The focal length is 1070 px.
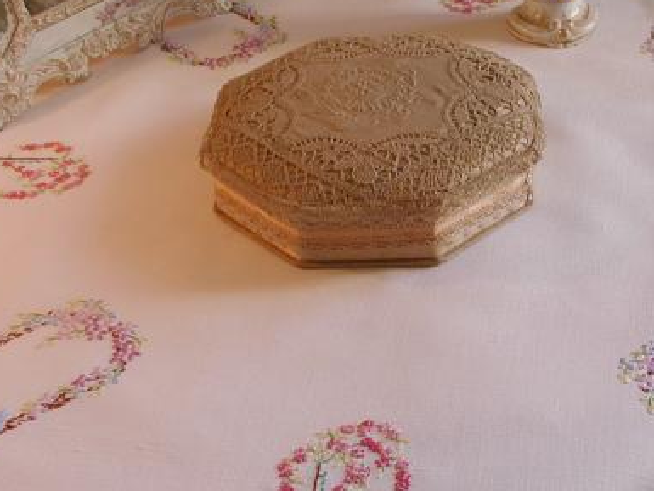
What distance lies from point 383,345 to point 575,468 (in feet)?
0.47

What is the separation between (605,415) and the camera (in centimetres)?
62

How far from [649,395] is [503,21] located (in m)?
0.46

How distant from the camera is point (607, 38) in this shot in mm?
936

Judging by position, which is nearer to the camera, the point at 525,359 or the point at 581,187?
the point at 525,359

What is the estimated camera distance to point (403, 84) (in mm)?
774

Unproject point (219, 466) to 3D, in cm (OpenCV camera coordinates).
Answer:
(-6, 13, 62)

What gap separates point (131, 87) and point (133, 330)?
0.30 m

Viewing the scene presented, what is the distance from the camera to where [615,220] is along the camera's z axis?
0.74m

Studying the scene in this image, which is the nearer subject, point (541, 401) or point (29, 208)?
point (541, 401)

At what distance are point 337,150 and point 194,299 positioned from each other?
14cm

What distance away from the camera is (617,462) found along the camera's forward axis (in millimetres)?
599

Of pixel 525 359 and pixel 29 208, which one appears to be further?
pixel 29 208

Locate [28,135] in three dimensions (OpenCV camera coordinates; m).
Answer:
(-0.25, -0.09, 0.90)

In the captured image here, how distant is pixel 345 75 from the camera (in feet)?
2.59

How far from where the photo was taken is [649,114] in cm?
84

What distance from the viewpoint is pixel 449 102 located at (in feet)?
2.46

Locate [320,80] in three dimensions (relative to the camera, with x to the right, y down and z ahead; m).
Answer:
(0.00, -0.12, 0.79)

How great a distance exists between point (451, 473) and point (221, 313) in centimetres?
20

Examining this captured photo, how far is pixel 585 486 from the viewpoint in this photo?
1.94 feet

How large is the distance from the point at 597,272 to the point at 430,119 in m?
0.15
